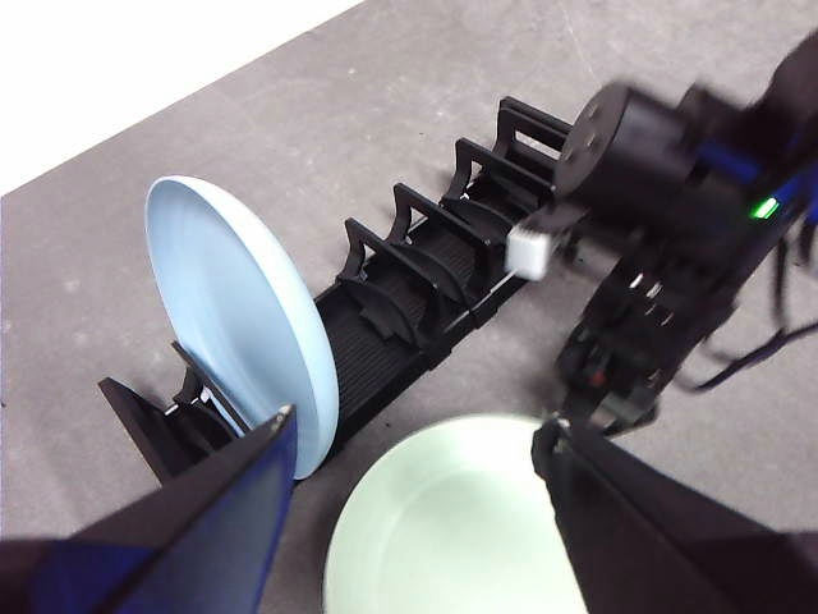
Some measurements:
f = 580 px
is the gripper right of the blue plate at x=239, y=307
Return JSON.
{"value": true}
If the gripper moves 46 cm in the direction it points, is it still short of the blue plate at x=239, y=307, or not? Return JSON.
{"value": false}
